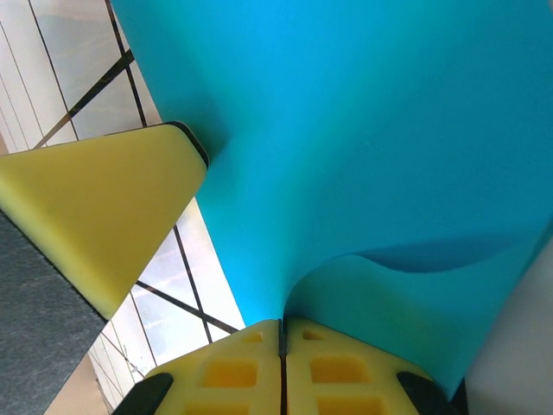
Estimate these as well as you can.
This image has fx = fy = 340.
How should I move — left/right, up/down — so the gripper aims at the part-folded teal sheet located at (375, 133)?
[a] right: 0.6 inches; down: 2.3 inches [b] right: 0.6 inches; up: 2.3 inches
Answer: [b] right: 0.6 inches; up: 2.3 inches
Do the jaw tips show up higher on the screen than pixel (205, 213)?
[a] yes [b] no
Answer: [b] no
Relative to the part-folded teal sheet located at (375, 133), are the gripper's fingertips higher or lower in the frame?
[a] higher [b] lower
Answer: [b] lower
